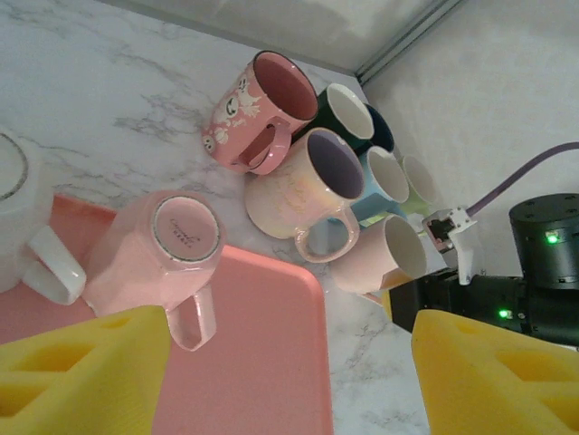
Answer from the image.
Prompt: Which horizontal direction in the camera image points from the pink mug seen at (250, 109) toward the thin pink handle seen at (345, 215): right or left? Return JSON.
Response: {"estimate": "right"}

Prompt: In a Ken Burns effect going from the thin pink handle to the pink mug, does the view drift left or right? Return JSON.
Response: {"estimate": "left"}

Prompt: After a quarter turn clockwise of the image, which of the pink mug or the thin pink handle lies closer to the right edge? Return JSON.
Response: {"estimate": "the pink mug"}

